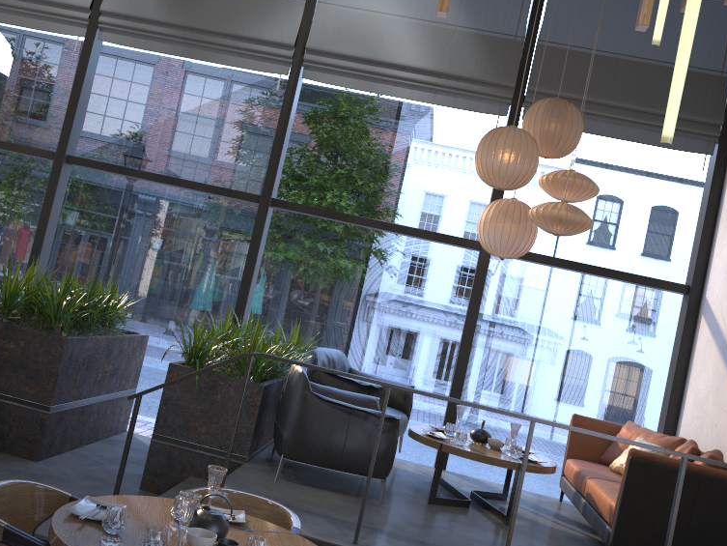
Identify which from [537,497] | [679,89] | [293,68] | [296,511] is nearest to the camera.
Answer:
[679,89]

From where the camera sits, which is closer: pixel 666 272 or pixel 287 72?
pixel 287 72

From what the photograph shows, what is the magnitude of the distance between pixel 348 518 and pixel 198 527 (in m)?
1.98

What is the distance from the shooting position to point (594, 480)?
20.6 feet

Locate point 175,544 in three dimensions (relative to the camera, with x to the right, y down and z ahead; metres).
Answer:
(-0.69, 0.99, 3.14)

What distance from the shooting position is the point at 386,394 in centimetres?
457

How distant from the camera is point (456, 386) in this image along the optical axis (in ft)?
25.1

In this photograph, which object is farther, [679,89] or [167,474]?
[167,474]

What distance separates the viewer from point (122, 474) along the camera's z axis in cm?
467

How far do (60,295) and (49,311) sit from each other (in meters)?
0.15

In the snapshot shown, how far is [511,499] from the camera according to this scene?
5.96m

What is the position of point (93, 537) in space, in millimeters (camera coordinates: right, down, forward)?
(-948, 927, 2999)

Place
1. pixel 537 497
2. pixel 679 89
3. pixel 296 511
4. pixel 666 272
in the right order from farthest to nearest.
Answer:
pixel 666 272, pixel 537 497, pixel 296 511, pixel 679 89

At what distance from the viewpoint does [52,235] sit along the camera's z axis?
818 centimetres

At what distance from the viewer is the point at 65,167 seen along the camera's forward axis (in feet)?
26.6

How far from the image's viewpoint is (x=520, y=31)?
7819mm

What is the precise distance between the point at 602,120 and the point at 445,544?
4.31 metres

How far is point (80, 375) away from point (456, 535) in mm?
3071

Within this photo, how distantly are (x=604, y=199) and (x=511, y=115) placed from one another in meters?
17.7

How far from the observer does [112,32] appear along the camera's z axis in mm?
8137

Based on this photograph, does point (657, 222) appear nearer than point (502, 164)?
No

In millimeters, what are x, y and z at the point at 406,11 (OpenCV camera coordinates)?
(405, -2438, 7912)

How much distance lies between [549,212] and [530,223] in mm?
449
